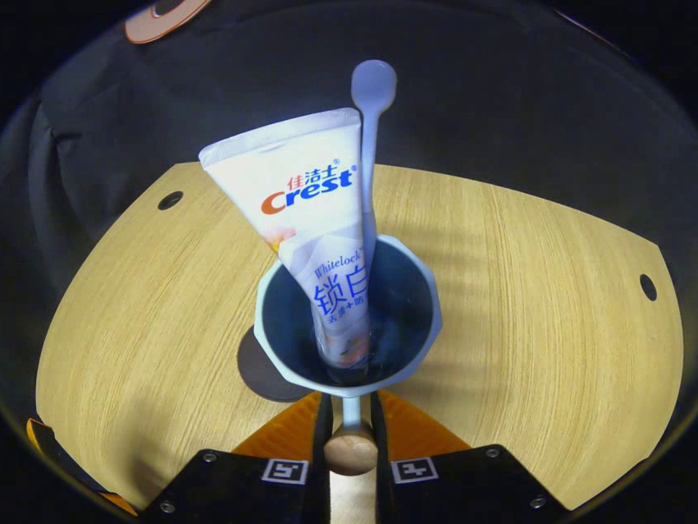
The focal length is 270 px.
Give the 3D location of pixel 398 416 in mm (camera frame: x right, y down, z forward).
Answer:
(23, 77, 101)

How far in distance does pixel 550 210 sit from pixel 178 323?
52.2 cm

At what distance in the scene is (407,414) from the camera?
0.10 meters

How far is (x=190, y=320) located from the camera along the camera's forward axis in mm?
233

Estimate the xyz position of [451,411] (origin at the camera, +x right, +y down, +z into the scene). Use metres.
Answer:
(0.085, 0.132, 0.175)

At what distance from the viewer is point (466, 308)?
0.770 ft

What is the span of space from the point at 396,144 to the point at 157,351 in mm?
420

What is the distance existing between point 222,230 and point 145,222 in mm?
189

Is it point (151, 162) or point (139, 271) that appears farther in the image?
point (151, 162)

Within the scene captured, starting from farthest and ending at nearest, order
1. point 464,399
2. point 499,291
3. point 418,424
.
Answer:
point 499,291, point 464,399, point 418,424

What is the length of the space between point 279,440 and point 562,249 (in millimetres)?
383

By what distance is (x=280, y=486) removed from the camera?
4.9 cm

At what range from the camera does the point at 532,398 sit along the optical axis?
0.17 m

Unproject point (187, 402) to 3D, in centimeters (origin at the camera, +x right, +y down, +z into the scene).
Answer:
(-14.5, 13.6, 17.8)

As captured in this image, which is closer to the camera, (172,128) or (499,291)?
(499,291)

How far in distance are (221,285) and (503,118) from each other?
1.307 feet

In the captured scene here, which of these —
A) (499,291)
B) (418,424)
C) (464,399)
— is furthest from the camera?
(499,291)

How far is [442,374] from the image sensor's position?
0.643 ft

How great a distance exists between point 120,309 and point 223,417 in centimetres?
22.1

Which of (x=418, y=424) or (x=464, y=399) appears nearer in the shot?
(x=418, y=424)

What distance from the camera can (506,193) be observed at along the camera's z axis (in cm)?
34.9

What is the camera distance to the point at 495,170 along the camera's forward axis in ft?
1.10

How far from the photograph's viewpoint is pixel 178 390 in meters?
0.18
